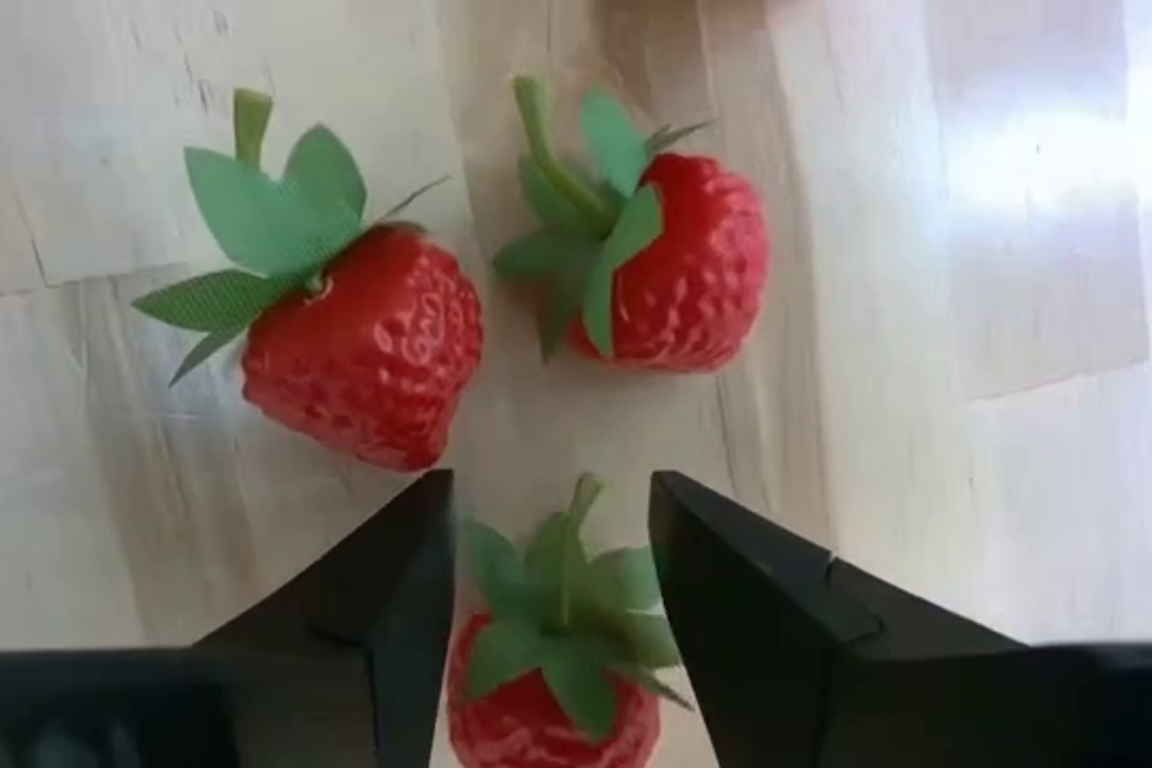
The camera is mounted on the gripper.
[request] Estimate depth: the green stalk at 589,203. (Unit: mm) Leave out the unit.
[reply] 94
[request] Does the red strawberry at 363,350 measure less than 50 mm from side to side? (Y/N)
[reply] Y
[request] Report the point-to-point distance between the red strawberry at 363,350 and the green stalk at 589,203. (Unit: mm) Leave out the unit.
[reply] 37
